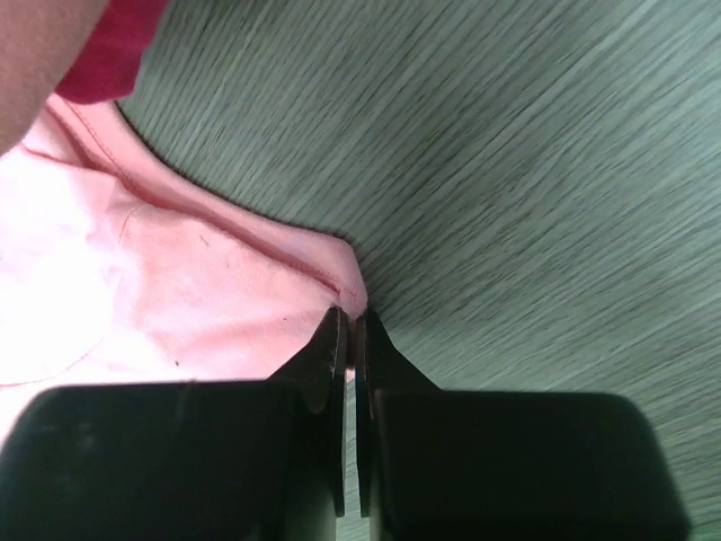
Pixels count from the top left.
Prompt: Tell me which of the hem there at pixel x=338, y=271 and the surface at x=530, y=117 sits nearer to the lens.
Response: Looks like the surface at x=530, y=117.

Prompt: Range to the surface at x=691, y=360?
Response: About 12.2 cm.

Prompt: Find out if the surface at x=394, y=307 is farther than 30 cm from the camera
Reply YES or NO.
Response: NO

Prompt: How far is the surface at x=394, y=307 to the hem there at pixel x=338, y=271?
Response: The distance is about 2.2 cm.

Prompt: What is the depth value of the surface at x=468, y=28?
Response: That's 10.4 cm.

